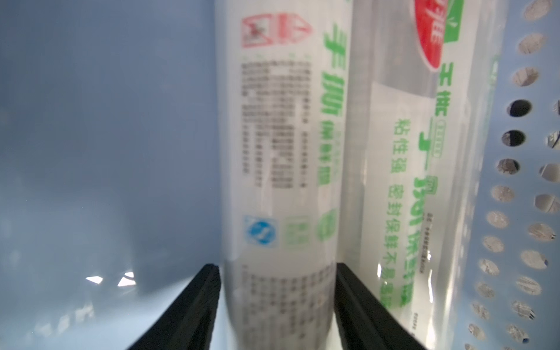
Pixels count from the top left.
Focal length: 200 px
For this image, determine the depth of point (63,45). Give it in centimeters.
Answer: 6.4
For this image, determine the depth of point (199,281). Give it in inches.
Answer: 3.2
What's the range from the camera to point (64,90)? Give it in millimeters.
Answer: 66
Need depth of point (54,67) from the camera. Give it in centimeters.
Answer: 6.4
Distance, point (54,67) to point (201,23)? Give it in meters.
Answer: 0.053
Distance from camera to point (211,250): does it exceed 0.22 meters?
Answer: No
